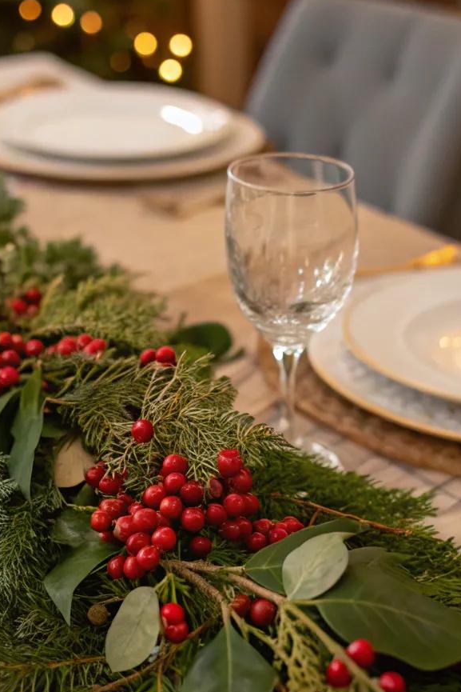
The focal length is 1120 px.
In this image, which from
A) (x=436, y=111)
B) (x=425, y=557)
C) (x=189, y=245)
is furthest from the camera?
(x=436, y=111)

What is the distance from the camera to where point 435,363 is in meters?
0.82

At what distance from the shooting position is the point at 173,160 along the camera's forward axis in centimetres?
128

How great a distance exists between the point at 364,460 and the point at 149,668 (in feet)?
0.92

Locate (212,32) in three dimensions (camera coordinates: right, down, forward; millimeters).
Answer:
(-54, -965, 3414)

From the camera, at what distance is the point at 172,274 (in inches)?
40.6

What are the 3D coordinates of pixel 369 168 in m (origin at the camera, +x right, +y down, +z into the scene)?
(0.19, -0.24, 1.53)

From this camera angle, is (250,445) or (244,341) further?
(244,341)

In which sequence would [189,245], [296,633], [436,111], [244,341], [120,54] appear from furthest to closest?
[120,54], [436,111], [189,245], [244,341], [296,633]

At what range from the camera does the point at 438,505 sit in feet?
2.29

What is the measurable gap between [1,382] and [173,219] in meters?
0.51

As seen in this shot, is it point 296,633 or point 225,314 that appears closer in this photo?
point 296,633

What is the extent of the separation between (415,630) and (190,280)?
0.58 m

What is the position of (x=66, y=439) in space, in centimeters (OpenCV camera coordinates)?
(-9, 5, 64)

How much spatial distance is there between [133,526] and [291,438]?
22 cm

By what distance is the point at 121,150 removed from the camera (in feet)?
4.17

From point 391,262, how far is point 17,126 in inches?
21.4

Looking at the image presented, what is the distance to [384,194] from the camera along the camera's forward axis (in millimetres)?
1521

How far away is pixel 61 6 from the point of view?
287 cm

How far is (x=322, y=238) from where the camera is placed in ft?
2.20

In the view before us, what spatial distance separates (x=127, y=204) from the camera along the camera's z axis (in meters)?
1.20

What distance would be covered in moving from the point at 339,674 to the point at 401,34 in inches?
47.2

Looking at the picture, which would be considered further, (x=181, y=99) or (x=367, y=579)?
(x=181, y=99)
